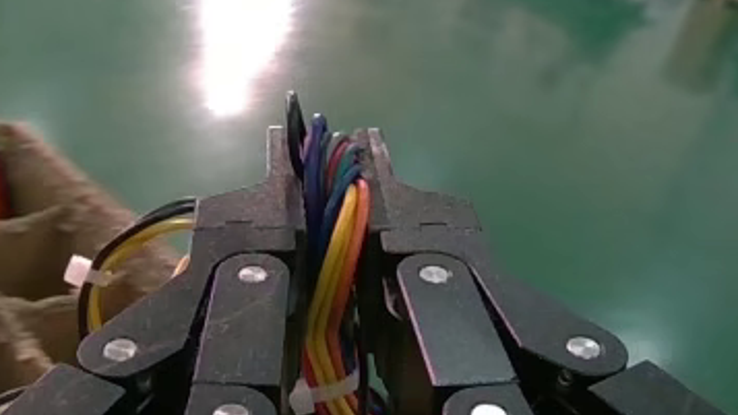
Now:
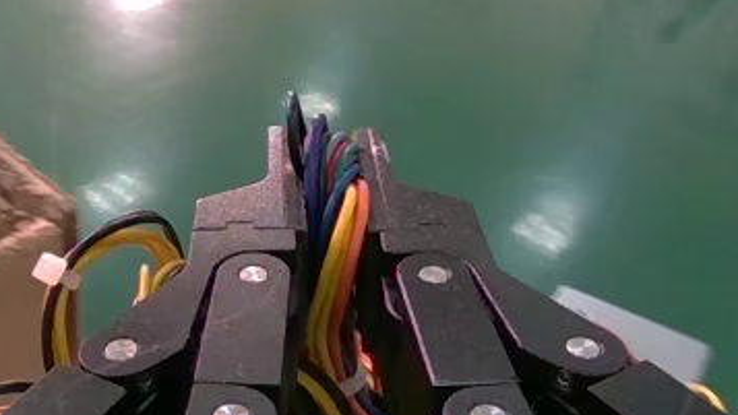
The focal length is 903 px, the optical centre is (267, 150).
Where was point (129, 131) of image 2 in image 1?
hidden
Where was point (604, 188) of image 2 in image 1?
[685, 330]
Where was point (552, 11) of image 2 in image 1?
[639, 148]
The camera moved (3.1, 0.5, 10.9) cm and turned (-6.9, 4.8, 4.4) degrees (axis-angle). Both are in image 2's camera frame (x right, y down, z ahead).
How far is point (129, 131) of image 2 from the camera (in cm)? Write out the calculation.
Same point in image 1: hidden, so can't triangulate
Depth ≈ 236.1 cm
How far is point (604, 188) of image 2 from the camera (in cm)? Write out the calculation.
Same point in image 1: (685, 330)
Lens distortion: small
Corrected for the turn = (685, 330) rotated by (6.9, -4.8, -4.4) degrees = (599, 187)
Disparity in x = 599 − 604 = -5 px, too small to triangulate
Depth ≈ 255.1 cm
